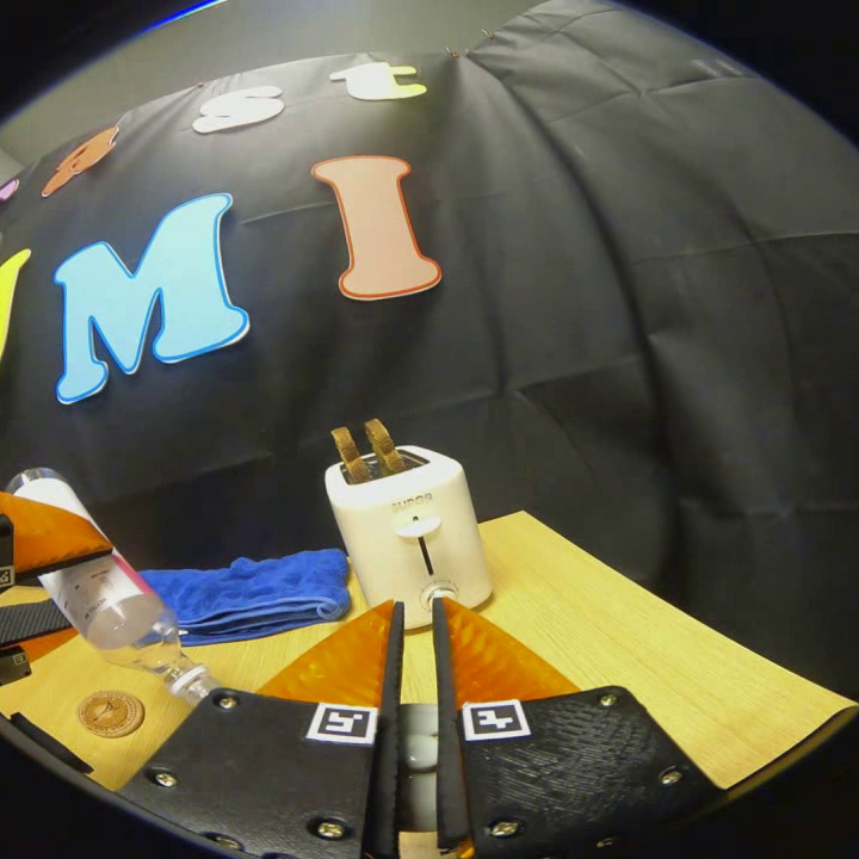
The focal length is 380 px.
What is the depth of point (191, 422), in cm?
46.0
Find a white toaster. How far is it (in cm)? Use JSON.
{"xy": [403, 511], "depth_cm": 30.3}
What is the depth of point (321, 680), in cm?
8.4
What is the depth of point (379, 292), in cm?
51.8
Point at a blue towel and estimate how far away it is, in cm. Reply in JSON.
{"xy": [260, 598], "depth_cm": 37.1}
